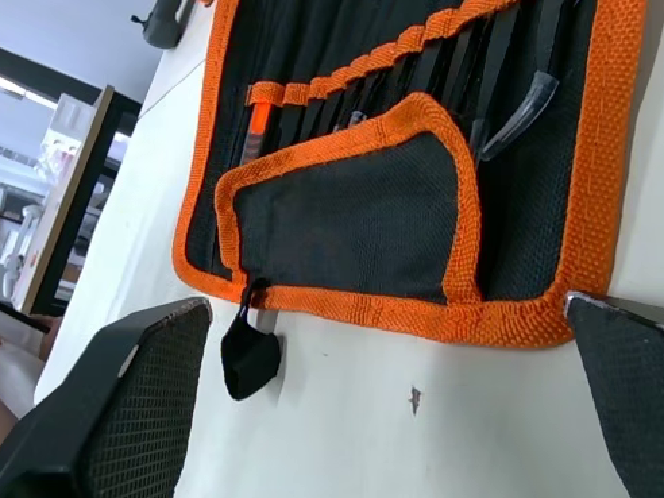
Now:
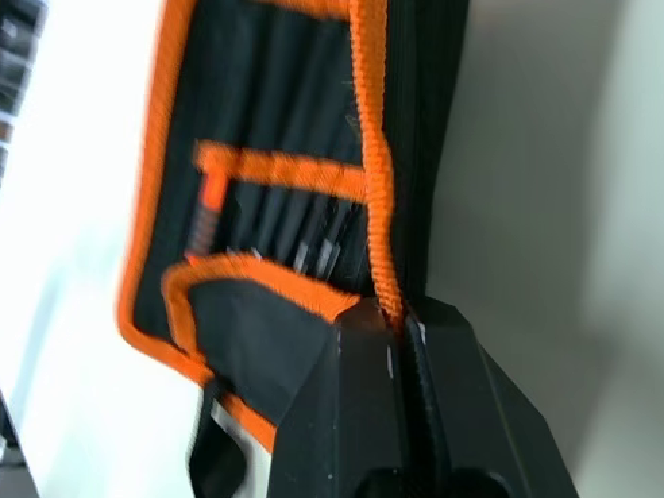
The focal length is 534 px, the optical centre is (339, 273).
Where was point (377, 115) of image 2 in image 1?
moved
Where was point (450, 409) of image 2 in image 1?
on the gripper
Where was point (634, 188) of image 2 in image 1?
out of view
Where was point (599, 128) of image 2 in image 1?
out of view
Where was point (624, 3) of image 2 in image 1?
out of view
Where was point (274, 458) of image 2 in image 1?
on the gripper
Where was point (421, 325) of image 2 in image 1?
on the gripper
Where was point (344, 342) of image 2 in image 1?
on the gripper
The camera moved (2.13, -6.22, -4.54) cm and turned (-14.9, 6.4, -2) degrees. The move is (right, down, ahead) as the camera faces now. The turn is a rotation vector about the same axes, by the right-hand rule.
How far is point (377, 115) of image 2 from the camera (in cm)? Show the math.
Match in image 1: it moved, so can't triangulate
Depth ≈ 8.7 cm
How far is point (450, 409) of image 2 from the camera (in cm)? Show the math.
Match in image 1: it moves with the camera, so can't triangulate
Depth ≈ 6.3 cm
